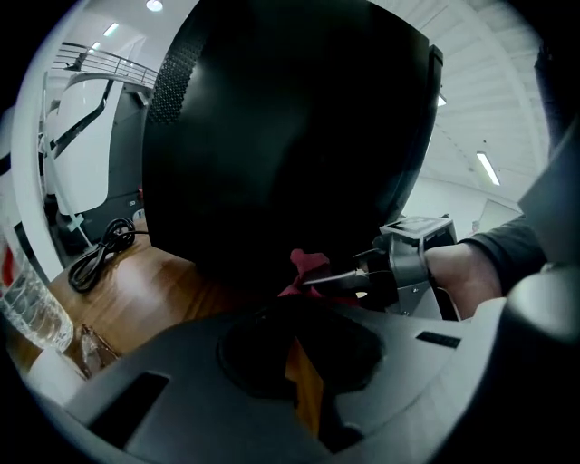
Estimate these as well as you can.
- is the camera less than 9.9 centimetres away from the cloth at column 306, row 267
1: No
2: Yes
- 1: No
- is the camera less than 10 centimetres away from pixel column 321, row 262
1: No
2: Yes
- 1: No
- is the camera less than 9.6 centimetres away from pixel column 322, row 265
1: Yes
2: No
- 2: No
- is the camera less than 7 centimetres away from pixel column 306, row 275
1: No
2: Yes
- 1: No
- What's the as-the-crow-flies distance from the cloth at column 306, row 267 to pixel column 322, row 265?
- 2.1 centimetres.
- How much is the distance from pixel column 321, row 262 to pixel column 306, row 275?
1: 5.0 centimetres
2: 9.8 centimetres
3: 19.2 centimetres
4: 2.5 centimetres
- 4: 2.5 centimetres
